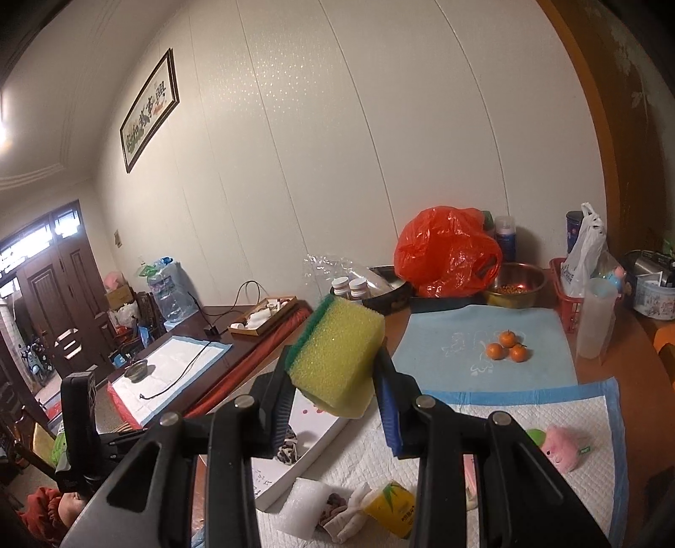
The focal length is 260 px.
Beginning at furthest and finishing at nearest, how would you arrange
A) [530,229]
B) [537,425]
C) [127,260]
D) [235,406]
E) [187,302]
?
[127,260] → [187,302] → [530,229] → [537,425] → [235,406]

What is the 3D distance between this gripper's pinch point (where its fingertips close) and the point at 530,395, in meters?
0.40

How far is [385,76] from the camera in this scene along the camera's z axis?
62.8cm

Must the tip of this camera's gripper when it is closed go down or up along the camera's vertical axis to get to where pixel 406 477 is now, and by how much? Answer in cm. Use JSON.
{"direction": "down", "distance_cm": 23.2}

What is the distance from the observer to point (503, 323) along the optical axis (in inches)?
19.69

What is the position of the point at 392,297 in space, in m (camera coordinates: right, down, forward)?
(0.158, 0.037, 0.707)

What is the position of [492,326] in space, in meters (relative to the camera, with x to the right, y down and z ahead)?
(0.359, 0.096, 0.509)

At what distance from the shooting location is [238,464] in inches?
2.00

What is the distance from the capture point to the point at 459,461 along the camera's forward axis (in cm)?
4.9

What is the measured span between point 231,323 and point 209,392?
1.641ft

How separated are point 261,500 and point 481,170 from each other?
92.7cm

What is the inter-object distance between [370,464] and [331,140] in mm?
923

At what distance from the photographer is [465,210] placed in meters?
0.64

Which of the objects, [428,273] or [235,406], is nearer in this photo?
[235,406]

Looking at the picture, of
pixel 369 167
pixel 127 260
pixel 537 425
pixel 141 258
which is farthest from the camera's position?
pixel 127 260

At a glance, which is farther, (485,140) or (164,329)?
(164,329)

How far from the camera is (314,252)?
3.466 feet

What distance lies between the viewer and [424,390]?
424mm

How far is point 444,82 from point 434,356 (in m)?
0.78

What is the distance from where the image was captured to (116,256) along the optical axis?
2.60 meters

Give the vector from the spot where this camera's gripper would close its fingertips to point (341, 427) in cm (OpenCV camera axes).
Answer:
(0.9, 20.5, 26.2)

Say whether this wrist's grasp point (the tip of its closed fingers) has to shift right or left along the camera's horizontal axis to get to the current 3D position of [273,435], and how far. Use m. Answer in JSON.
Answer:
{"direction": "left", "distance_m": 0.020}

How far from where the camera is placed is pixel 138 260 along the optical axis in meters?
2.13

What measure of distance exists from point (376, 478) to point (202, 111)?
1.56 metres

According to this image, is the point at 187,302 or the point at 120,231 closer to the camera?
the point at 187,302

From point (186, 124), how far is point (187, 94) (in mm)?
190

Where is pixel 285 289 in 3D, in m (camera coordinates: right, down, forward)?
(-0.239, 0.026, 1.233)
